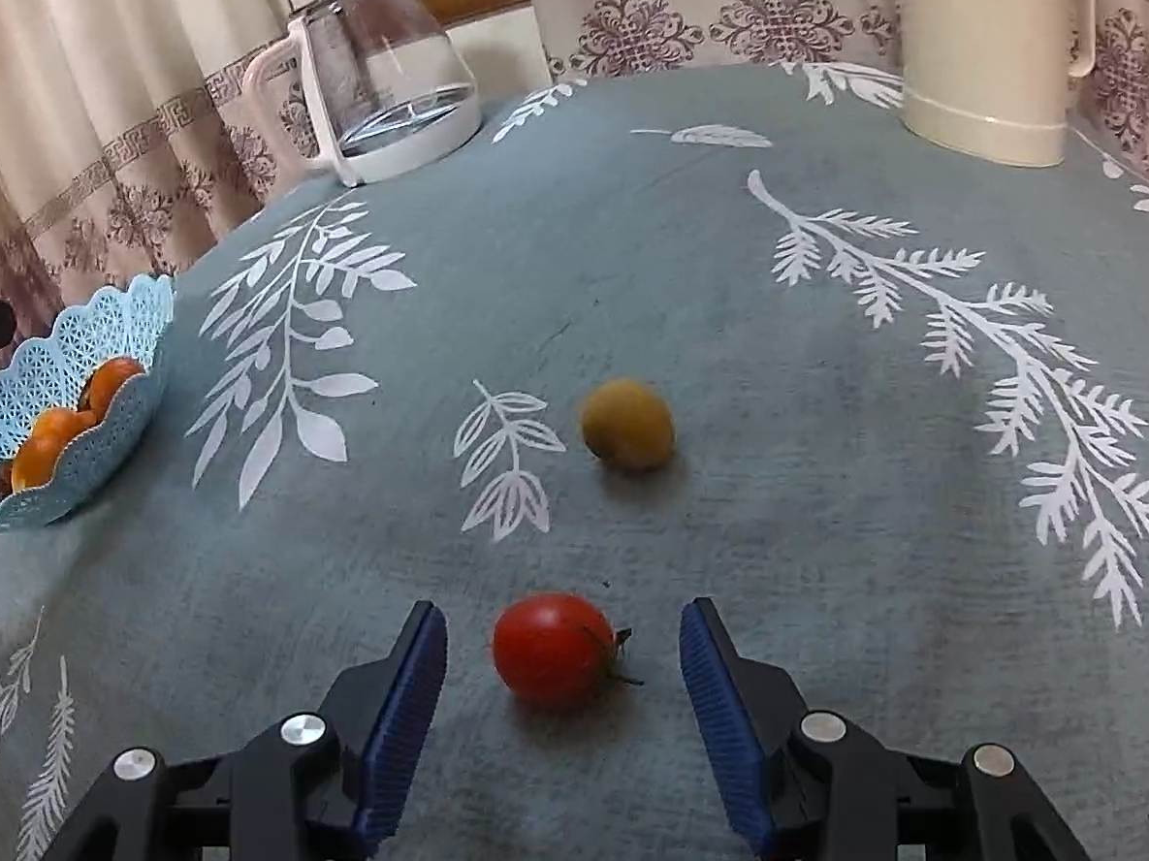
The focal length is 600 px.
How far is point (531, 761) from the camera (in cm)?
12.3
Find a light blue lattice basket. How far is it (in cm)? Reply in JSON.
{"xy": [118, 322], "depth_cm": 33.1}
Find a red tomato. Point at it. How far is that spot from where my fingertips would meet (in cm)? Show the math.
Where the fingertips would meet: at (568, 625), depth ≈ 12.9 cm
Red tomato: at (555, 646), depth ≈ 12.3 cm
Ahead = object depth − fingertip depth = 12.3 − 12.9 = -0.6 cm
Right of the fingertips ≈ -0.3 cm
Down from the fingertips ≈ 0.3 cm
Distance = √(ahead² + right² + down²) = √((-0.6)² + (-0.3)² + 0.3²) = 0.7 cm
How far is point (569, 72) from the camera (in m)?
0.52
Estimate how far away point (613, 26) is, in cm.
49.2
